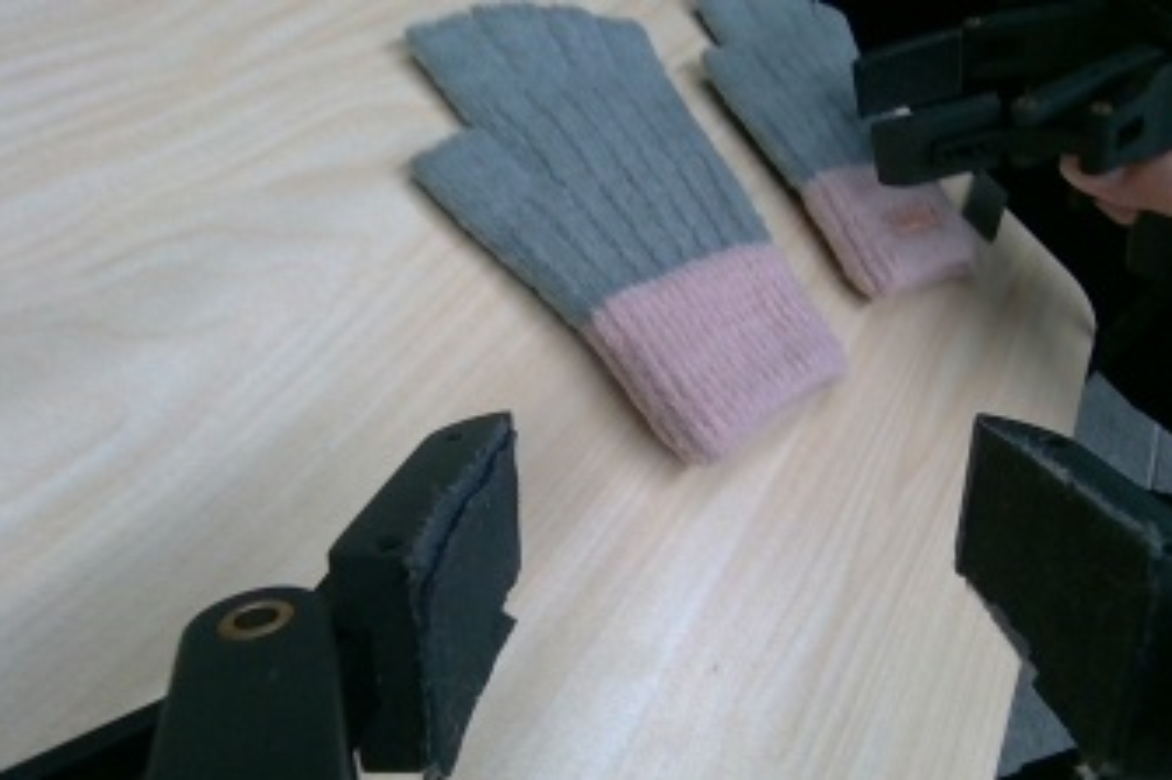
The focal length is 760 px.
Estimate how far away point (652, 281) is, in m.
0.215
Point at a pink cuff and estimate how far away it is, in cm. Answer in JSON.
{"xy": [715, 341], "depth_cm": 21.4}
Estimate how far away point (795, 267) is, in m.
0.278
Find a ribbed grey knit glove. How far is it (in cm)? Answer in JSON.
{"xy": [586, 183], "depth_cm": 22.5}
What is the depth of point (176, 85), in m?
0.185
